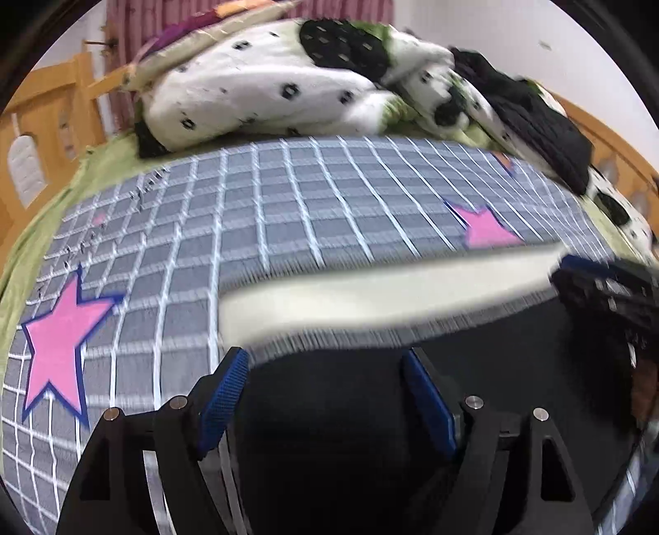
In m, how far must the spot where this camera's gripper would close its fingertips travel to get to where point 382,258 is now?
0.104

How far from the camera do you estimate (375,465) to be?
0.084 m

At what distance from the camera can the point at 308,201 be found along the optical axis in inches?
9.78

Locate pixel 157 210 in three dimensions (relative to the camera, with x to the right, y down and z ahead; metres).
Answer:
(-0.194, -0.087, 0.236)

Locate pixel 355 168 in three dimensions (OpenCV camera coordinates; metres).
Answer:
(0.038, -0.149, 0.297)

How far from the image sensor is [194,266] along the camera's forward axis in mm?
188

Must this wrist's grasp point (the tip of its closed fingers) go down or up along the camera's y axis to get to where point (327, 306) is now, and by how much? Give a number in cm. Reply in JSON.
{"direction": "up", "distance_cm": 2.6}

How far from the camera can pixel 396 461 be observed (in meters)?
0.085

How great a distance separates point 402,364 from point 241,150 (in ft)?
1.083

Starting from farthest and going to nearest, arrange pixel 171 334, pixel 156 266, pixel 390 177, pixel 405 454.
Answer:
pixel 390 177
pixel 156 266
pixel 171 334
pixel 405 454

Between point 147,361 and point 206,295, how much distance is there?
0.216 ft

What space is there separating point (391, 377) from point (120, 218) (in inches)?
13.08

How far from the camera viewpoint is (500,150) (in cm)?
48.5

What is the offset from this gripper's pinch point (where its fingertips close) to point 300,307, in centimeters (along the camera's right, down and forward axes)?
(-1.1, -2.6, -2.2)

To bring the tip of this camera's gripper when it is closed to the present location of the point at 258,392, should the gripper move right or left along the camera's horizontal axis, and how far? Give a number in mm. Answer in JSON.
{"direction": "left", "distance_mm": 29}

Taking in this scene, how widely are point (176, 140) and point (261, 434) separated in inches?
17.54

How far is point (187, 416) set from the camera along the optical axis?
6.3 centimetres

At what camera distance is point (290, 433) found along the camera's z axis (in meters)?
0.092

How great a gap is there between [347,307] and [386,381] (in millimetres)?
37

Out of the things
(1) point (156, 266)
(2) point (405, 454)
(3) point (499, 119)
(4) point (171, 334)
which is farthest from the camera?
(3) point (499, 119)

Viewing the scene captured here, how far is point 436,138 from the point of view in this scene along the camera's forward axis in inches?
17.60

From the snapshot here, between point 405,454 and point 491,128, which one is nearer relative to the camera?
point 405,454

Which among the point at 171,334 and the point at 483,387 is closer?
the point at 483,387

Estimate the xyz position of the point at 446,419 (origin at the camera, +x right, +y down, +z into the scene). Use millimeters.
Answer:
(37, 41, 64)

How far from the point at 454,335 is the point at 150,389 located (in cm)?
18.0

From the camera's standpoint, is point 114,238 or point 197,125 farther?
point 197,125

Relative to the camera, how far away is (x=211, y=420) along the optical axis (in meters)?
0.069
